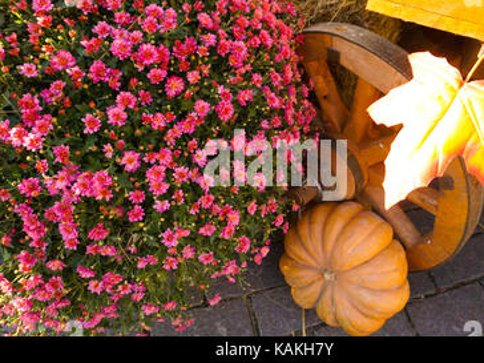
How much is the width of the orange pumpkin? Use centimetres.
26.0
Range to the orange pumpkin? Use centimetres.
107.0
